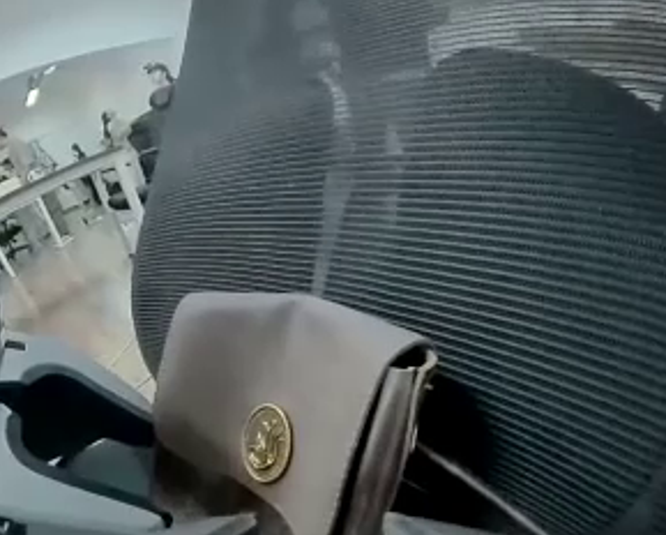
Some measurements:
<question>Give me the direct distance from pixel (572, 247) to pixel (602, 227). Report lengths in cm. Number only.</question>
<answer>1.4</answer>
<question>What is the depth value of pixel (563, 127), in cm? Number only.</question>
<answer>12.8</answer>
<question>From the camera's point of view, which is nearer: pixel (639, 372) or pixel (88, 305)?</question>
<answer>pixel (639, 372)</answer>
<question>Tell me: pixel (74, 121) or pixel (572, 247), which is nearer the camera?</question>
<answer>pixel (572, 247)</answer>
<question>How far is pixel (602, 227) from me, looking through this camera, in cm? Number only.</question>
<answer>11.3</answer>
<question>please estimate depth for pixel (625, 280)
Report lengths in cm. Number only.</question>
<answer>10.5</answer>
